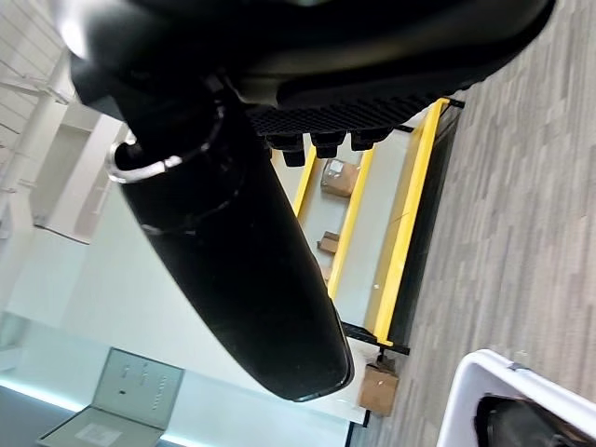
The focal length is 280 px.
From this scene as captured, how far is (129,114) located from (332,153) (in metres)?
0.099

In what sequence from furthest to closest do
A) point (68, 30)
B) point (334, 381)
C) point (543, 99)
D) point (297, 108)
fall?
point (543, 99) > point (334, 381) > point (297, 108) > point (68, 30)

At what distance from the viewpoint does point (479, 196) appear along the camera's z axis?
1.548 m

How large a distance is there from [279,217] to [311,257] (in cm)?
1.7

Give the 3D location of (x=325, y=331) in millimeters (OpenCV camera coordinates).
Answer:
(8, 28, 79)

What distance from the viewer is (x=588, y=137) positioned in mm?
920

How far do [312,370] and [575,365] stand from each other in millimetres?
1102

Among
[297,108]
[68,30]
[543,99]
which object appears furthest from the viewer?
[543,99]

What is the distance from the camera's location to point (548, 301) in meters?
0.925

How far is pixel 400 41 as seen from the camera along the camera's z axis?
4.5 cm

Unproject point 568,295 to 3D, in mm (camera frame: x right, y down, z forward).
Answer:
(838, 199, 853)

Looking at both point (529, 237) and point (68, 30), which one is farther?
point (529, 237)

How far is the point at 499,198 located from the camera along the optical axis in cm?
135.2

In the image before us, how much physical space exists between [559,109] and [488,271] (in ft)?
2.332

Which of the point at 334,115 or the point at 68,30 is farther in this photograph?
the point at 334,115

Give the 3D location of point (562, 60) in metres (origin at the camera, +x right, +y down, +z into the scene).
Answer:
(1.101, -0.699, 1.134)

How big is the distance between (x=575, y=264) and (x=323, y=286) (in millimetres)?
1159

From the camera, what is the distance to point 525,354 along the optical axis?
954mm

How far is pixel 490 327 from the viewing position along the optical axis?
1.180m

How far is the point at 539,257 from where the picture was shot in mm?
1008

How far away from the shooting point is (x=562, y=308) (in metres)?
0.867

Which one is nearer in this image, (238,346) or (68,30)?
(68,30)
